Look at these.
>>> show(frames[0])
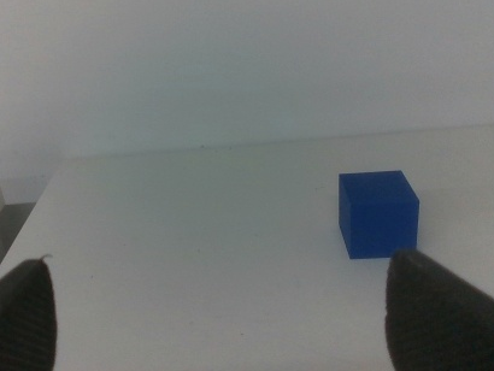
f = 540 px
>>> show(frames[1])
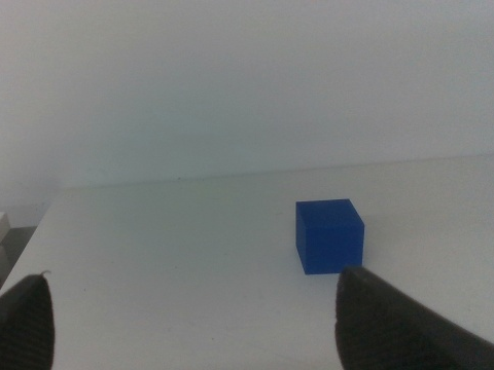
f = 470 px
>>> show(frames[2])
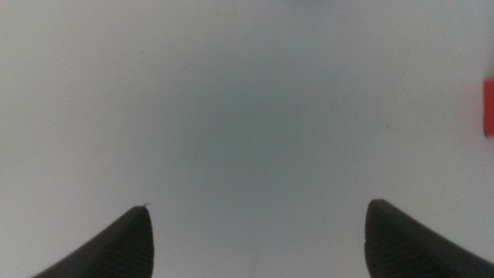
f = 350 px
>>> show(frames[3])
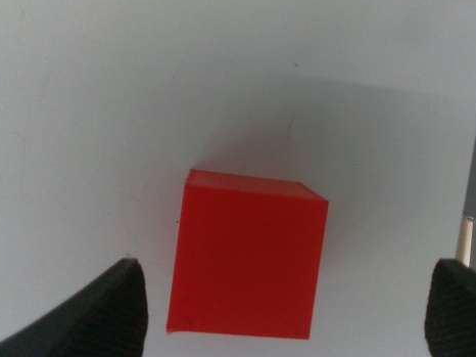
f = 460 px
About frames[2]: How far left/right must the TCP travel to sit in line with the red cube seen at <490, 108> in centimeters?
Right: 22 cm

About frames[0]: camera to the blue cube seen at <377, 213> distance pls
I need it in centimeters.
Approximately 40 cm

